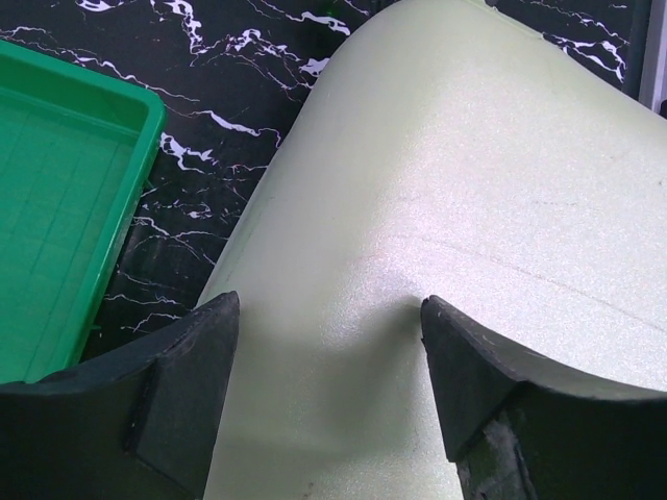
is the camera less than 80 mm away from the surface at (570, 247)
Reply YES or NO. NO
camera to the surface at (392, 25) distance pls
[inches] It's roughly 7.0 in from the lens.
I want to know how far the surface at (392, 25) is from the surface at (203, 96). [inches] 10.2 in
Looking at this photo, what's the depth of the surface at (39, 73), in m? It's about 0.310 m away.
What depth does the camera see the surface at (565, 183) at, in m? Somewhere near 0.172 m.
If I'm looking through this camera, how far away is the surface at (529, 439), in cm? It's roughly 6.8 cm from the lens.
